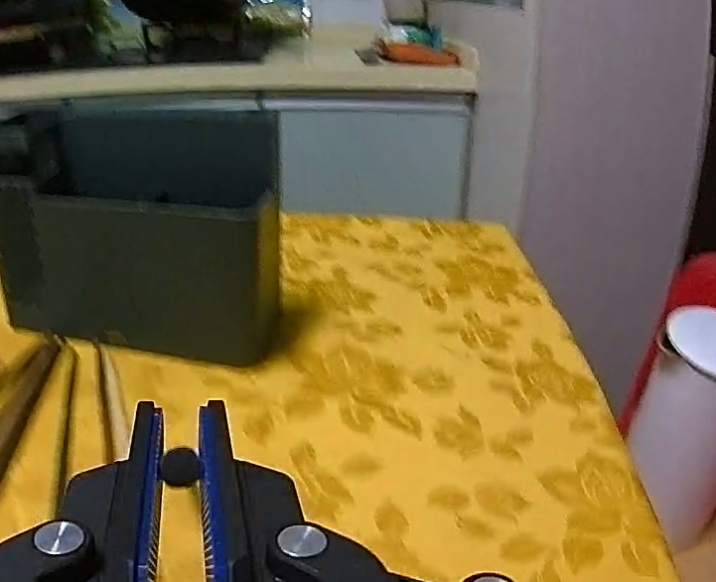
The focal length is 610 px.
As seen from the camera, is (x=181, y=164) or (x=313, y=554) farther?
(x=181, y=164)

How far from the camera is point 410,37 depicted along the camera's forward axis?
1380 mm

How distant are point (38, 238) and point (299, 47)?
1061 millimetres

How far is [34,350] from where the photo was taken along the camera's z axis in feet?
1.301

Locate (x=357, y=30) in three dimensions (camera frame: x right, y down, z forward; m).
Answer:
(0.026, -0.673, 1.505)

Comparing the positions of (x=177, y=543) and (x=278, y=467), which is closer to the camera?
(x=177, y=543)

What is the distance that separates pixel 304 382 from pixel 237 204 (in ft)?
0.417

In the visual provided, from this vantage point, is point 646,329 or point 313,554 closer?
point 313,554

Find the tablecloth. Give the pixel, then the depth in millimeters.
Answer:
(435, 417), 380 millimeters

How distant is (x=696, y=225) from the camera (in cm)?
95.9

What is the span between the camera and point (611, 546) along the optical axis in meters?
0.291

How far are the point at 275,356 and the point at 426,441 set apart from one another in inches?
5.06

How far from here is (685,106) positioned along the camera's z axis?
0.819 metres

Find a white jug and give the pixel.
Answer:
(713,417)

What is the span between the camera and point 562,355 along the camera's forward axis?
453 millimetres

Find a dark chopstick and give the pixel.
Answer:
(182, 464)

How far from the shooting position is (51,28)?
1.100m

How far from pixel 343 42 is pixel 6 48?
2.610ft

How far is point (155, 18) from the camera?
1146 millimetres

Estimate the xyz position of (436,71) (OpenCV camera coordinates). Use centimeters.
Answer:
(15.5, -38.2, 103.9)
